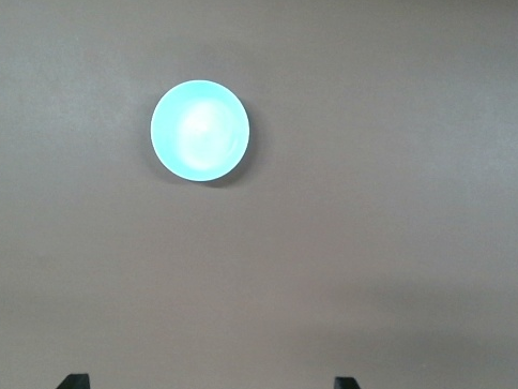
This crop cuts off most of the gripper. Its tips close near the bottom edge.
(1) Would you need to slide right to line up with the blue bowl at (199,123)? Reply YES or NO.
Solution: NO
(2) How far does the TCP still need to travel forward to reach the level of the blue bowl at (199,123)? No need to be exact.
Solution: Approximately 15 inches
